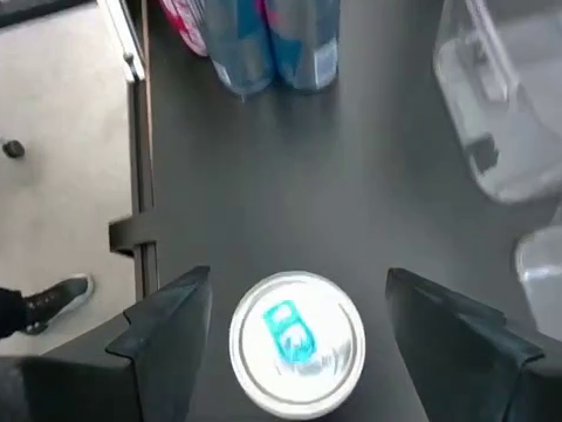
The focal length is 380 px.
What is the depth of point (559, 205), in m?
0.271
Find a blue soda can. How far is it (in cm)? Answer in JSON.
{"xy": [233, 24], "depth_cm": 26.6}
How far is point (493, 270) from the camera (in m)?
0.269
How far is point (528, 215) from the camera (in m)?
0.274
